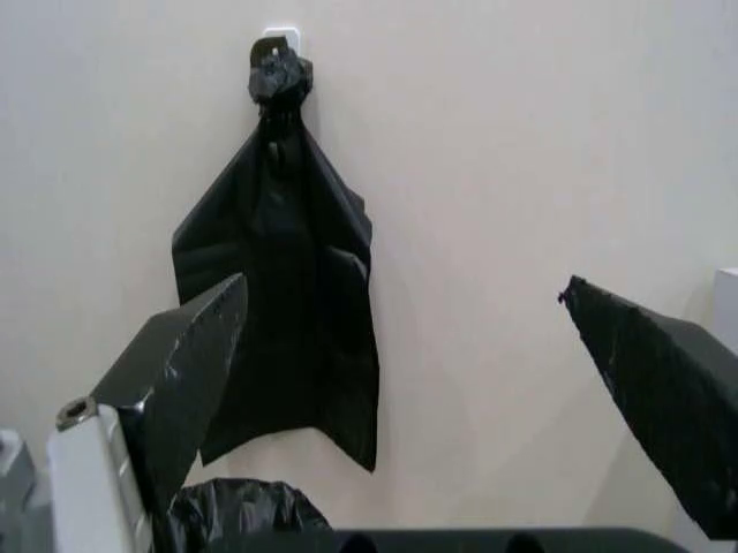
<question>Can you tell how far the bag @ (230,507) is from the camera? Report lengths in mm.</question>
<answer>It's roughly 400 mm from the lens.</answer>
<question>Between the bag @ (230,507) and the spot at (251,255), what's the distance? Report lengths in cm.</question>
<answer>approx 24.0 cm</answer>
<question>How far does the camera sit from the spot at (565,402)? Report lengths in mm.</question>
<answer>The camera is 566 mm from the spot at (565,402).</answer>
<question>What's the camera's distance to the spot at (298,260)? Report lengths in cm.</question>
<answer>I'd estimate 52.9 cm.</answer>
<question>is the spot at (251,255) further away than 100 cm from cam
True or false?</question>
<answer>False.</answer>
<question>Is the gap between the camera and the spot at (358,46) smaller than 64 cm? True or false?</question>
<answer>True.</answer>
